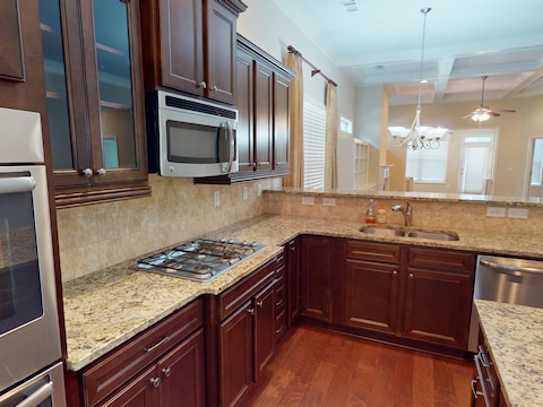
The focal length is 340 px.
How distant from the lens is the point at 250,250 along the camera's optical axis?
2139 mm

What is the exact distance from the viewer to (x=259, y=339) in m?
2.10

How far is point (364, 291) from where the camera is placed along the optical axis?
9.14ft

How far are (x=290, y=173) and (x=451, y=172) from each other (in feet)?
26.6

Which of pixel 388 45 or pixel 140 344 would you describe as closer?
pixel 140 344

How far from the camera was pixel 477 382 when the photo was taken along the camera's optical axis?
1374mm

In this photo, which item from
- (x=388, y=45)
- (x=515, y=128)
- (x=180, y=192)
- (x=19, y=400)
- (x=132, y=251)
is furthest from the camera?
(x=515, y=128)

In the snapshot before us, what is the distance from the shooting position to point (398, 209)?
306cm

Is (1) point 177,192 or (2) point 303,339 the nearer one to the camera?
(1) point 177,192

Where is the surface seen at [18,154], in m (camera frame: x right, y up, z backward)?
(-0.59, 0.11, -0.77)

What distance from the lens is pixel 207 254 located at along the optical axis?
6.71ft

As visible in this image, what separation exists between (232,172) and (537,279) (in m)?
2.12

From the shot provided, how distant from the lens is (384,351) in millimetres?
2734

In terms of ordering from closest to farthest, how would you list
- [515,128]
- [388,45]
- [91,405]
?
[91,405]
[388,45]
[515,128]

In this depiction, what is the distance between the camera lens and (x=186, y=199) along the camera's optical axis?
2369 millimetres

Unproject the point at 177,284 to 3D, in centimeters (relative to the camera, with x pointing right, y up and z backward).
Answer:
(-45, -38, -160)

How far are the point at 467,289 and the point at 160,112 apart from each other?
7.81 ft

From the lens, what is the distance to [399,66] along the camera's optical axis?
588 cm

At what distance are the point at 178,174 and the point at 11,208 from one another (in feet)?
3.05

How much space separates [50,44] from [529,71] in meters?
7.49

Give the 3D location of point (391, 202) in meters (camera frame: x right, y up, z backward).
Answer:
(1.10, 0.01, -3.14)

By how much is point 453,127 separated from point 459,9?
625 centimetres

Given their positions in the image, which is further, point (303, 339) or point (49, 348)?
point (303, 339)
